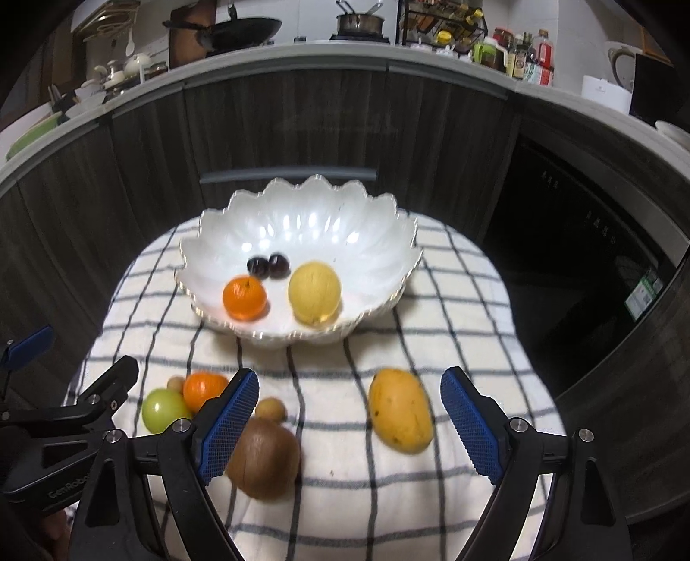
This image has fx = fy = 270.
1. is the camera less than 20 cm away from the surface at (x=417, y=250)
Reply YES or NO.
NO
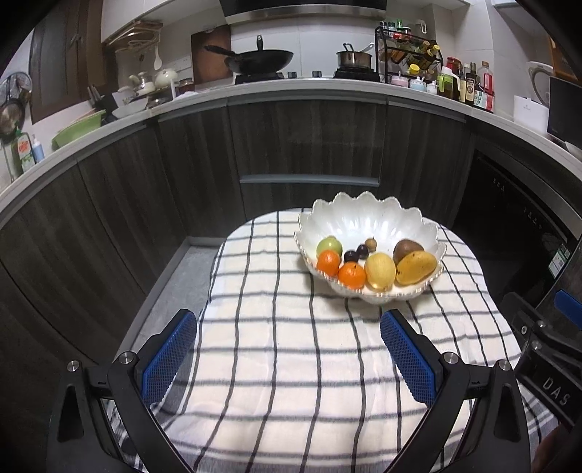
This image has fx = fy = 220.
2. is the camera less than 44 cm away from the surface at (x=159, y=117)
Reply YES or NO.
NO
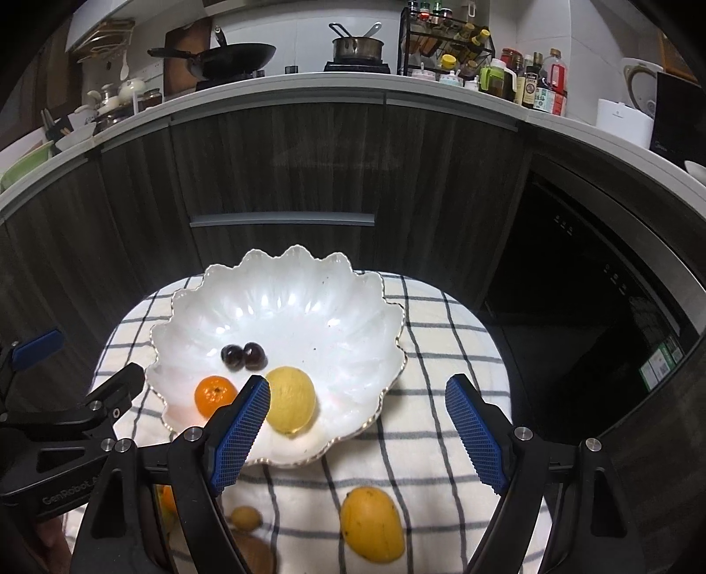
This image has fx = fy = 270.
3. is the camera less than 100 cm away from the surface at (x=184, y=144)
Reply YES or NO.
YES
